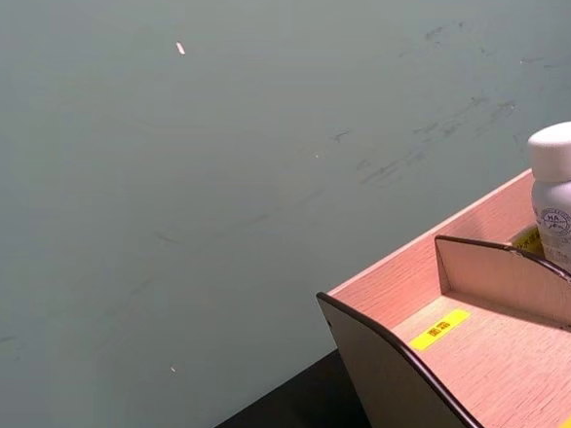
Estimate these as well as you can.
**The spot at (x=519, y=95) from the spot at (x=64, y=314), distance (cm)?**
56.8

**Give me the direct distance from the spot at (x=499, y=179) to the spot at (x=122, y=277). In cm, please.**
46.5

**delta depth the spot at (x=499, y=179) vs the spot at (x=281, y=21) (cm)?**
13.8

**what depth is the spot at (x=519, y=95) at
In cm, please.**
48.1

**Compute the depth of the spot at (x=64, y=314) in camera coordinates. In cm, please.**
34.8

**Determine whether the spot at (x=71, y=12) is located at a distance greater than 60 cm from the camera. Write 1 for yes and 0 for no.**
0

